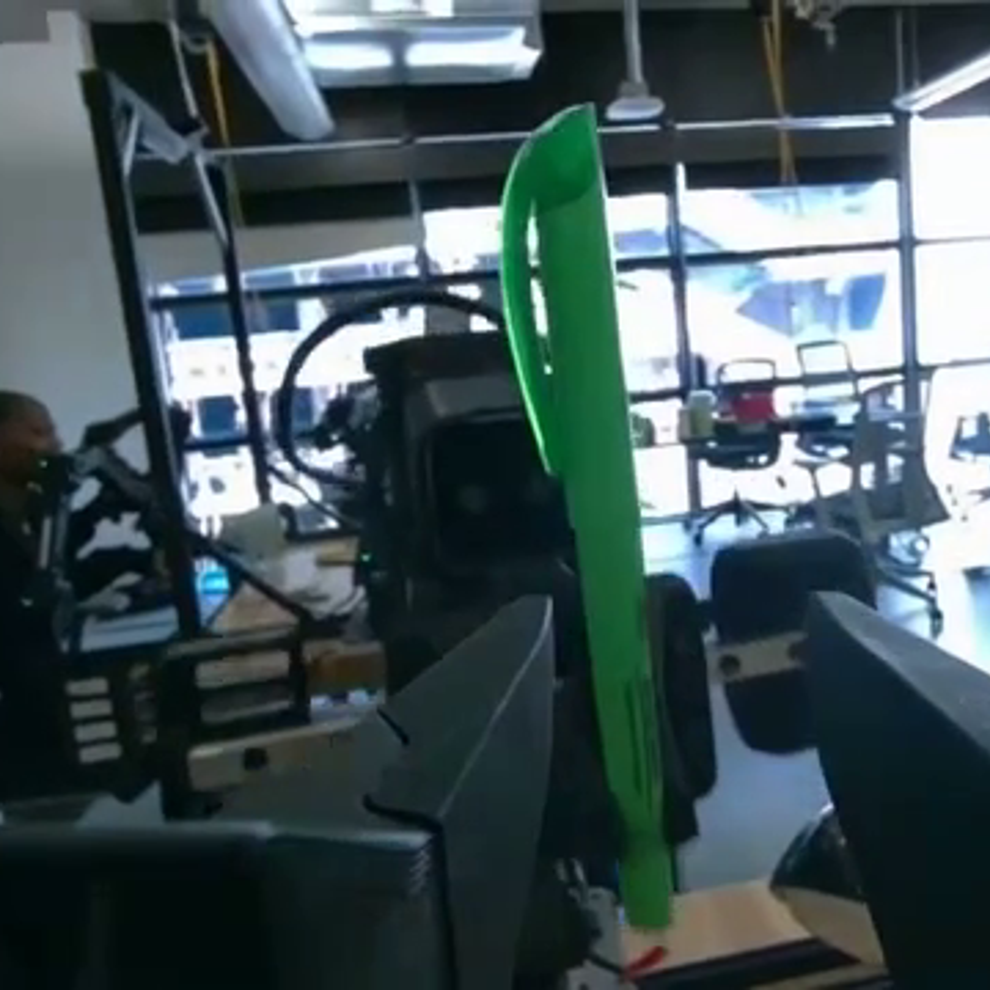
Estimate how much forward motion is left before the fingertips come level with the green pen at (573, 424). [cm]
3.4 cm.
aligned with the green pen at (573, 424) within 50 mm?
Yes.
